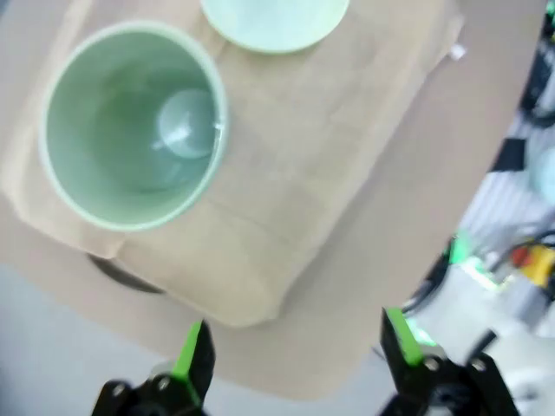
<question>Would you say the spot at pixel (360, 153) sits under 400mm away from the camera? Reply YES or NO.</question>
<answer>YES.</answer>
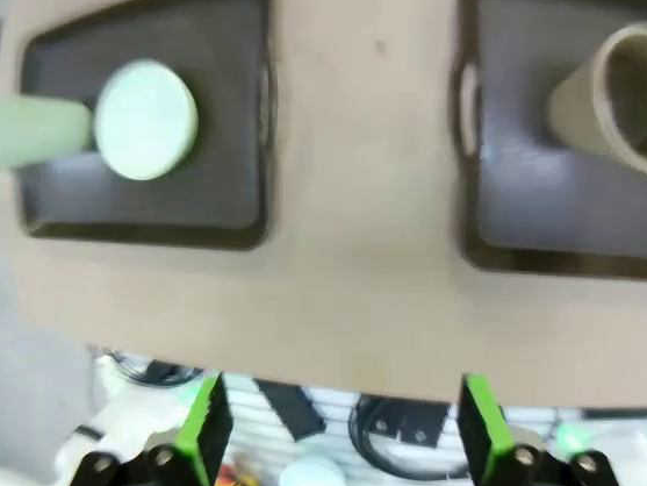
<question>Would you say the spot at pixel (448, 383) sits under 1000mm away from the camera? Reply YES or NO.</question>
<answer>YES.</answer>
